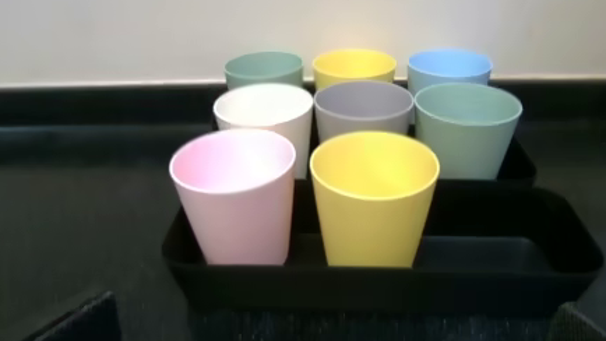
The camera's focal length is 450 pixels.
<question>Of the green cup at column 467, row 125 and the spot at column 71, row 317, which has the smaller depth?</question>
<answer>The spot at column 71, row 317.</answer>
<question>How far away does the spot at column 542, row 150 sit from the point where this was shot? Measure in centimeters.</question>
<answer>43.1 centimeters.</answer>
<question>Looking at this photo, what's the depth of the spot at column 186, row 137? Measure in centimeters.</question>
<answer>50.0 centimeters.</answer>
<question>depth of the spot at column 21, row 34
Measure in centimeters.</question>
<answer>48.9 centimeters.</answer>
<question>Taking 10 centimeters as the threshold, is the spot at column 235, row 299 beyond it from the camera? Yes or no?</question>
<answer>Yes.</answer>
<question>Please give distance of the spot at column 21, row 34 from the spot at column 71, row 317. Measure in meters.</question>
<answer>0.510 meters.</answer>
